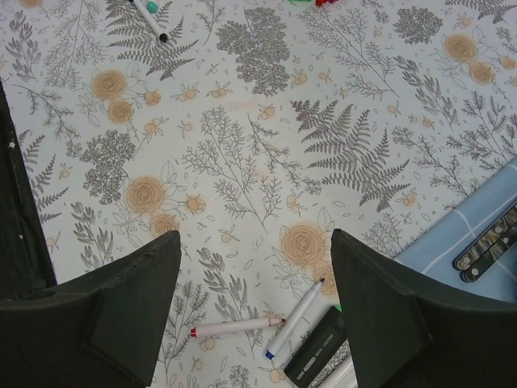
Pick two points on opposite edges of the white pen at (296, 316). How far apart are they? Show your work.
Real size ≈ 8.7 cm
Edges: (267, 356), (324, 278)
Size in the image = √((324 − 267)² + (356 − 278)²) = 97 px
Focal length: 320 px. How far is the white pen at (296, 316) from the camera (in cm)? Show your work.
Depth = focal length × real size / size in the image = 320 × 8.7 / 97 = 28.7 cm
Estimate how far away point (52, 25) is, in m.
0.394
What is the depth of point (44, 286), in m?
0.308
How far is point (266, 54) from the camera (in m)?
0.381
